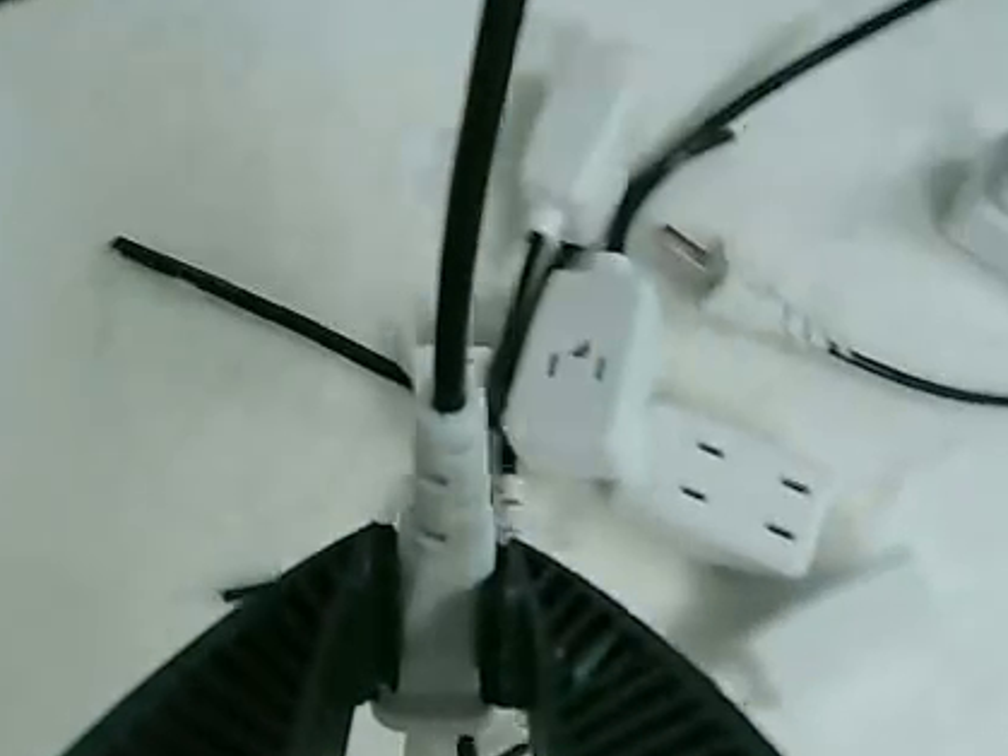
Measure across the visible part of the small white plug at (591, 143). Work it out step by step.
Physical span: about 2.8 cm
Opposite edges: (534, 124), (630, 157)
Apparent span = sqrt((630 - 534)^2 + (157 - 124)^2) = 102 px
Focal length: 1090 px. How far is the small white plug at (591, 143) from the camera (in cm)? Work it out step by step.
Distance from the camera = focal length * physical span / apparent span = 1090 * 2.8 / 102 = 29.9 cm
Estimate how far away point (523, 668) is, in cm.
11.8
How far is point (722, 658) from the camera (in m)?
0.258
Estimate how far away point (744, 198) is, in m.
0.306
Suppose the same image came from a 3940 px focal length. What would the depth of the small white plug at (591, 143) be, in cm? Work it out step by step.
Distance from the camera = focal length * physical span / apparent span = 3940 * 2.8 / 102 = 108.2 cm
